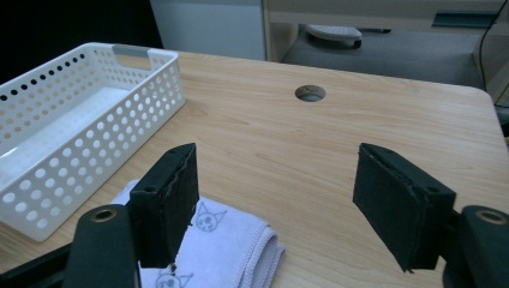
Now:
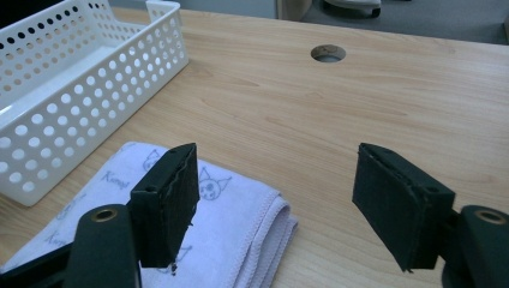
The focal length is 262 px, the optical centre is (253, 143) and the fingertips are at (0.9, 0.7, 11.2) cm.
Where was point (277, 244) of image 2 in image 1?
[267, 269]
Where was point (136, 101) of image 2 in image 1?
[138, 140]
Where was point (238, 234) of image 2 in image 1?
[233, 261]
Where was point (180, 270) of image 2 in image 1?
out of view
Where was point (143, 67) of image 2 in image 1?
[145, 110]
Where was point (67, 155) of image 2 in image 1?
[77, 192]
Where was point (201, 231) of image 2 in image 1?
[201, 259]
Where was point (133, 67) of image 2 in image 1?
[137, 111]
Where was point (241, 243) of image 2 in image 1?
[235, 270]
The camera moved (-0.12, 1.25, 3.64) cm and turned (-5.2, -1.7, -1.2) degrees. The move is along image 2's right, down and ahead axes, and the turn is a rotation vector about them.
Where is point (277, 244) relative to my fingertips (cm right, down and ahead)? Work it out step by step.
In image 1: (267, 269)
Lens distortion: small
With the camera's turn undone = (267, 269) rotated by (5.2, 1.7, 1.2) degrees = (272, 241)
Parallax in x = 272 - 277 = -5 px, too small to triangulate
Depth by eye ≈ 18.3 cm
Right of the camera = (x - centre x) · depth / focal length = (277 - 253) · 18.3 / 262 = 1.7 cm
Down from the camera = (y - centre y) · depth / focal length = (244 - 143) · 18.3 / 262 = 7.1 cm
Offset = (right, down, depth) - fingertips = (1.7, 7.1, 18.3) - (0.9, 0.7, 11.2) = (0.8, 6.4, 7.1) cm
Is that point where the fingertips would close? no
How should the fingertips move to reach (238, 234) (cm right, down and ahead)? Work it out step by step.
In image 1: (233, 261)
Lens distortion: small
With the camera's turn undone = (233, 261) rotated by (5.2, 1.7, 1.2) degrees = (239, 233)
Parallax in x = 239 - 238 = 1 px, too small to triangulate
Depth by eye ≈ 17.9 cm
Right of the camera = (x - centre x) · depth / focal length = (238 - 253) · 17.9 / 262 = -1.0 cm
Down from the camera = (y - centre y) · depth / focal length = (234 - 143) · 17.9 / 262 = 6.2 cm
Offset = (right, down, depth) - fingertips = (-1.0, 6.2, 17.9) - (0.9, 0.7, 11.2) = (-1.9, 5.5, 6.7) cm
Is that point where the fingertips would close? no
